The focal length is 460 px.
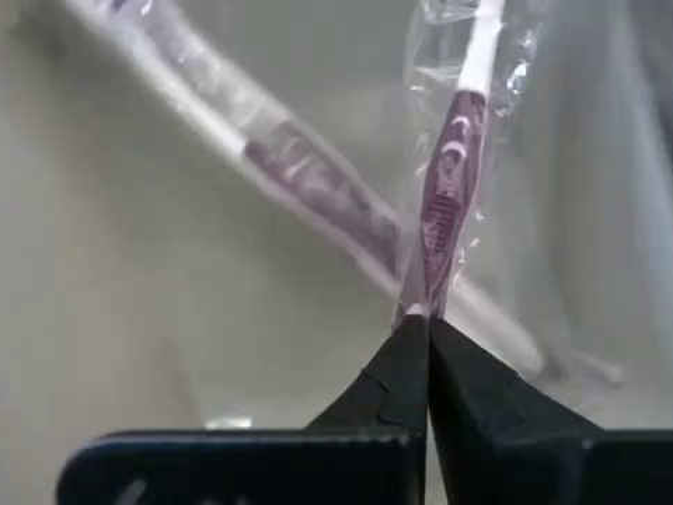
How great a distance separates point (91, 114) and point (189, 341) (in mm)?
71

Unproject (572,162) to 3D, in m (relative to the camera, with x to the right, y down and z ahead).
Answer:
(0.077, -0.030, 0.141)

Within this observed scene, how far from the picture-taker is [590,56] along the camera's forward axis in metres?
0.139

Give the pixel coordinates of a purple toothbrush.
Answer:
[449,177]

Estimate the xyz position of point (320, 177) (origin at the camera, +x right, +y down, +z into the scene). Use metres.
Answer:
(-0.004, -0.022, 0.132)

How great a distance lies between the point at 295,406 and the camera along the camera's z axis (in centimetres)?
14.2

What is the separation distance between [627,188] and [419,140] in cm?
7.3

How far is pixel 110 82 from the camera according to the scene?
136mm

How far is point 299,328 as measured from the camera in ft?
0.460

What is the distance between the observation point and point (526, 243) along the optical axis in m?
0.142

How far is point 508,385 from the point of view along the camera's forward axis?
6.9 centimetres

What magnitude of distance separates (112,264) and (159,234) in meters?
0.016

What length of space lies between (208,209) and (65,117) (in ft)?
0.154

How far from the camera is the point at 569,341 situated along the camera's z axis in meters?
0.145

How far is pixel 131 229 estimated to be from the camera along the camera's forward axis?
0.456 ft
